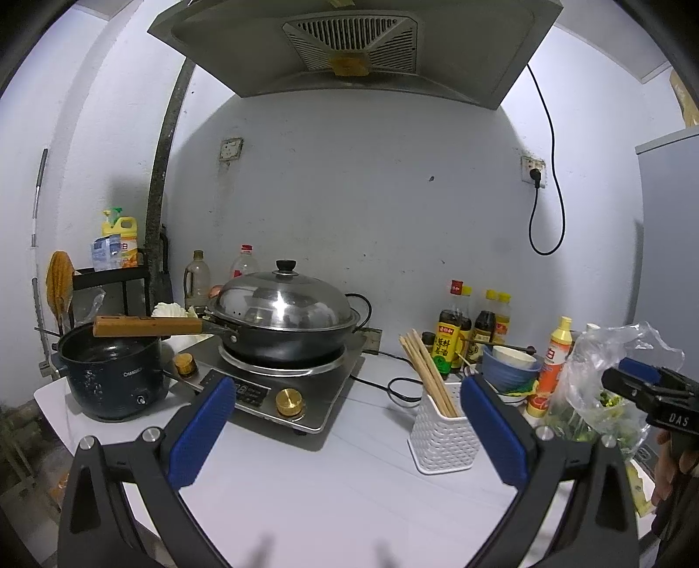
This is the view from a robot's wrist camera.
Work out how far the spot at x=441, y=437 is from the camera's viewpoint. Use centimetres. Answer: 32.0 cm
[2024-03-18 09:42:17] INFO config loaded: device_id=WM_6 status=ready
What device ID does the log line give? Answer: The device ID in the log line is WM_6.
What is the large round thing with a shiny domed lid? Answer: A wok-style pan
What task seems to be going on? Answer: A gripper seems to be about to handle items on a kitchen counter.
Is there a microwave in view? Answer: No, there isn't.
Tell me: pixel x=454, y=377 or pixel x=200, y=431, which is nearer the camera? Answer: pixel x=200, y=431
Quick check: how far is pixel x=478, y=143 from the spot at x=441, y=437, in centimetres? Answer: 78.5 cm
